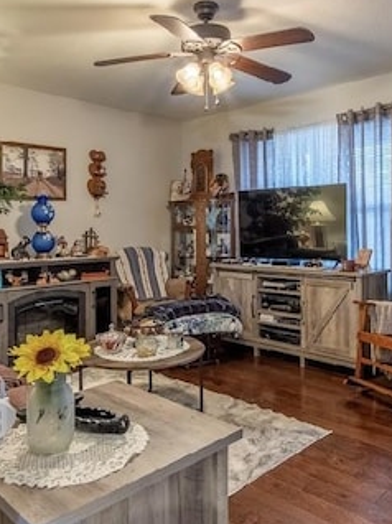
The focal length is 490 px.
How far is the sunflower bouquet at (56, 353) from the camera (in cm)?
114.7
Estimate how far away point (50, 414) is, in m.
1.179
